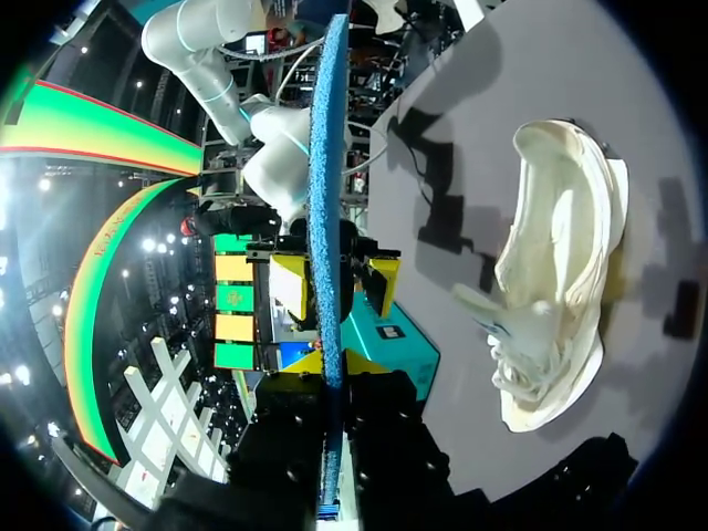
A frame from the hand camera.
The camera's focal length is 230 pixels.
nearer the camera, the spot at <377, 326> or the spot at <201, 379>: The spot at <377, 326>
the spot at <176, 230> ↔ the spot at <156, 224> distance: 85.7 cm
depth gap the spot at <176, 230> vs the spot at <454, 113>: 471.8 cm
